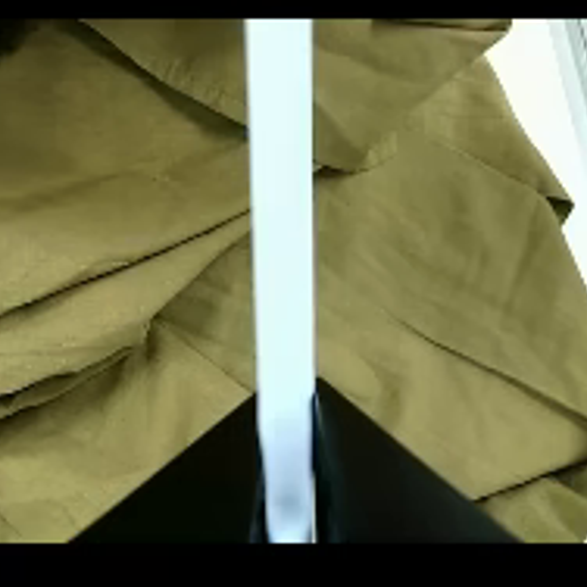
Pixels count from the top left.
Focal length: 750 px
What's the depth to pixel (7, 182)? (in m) 0.295 metres.
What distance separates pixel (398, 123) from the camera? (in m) 0.358 metres.
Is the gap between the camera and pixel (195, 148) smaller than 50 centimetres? Yes.
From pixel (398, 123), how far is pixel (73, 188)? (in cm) 15.5 centimetres.
